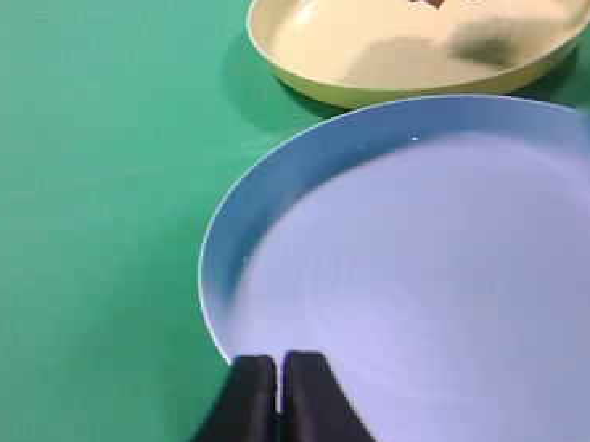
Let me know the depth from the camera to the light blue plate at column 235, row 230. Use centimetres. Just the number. 33.4
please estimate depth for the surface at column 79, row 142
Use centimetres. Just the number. 43.2
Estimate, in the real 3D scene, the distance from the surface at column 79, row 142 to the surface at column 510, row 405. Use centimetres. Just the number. 27.1
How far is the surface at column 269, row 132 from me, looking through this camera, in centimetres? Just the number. 42.0
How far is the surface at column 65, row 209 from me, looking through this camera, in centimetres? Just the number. 38.8
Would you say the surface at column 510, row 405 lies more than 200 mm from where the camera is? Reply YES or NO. YES
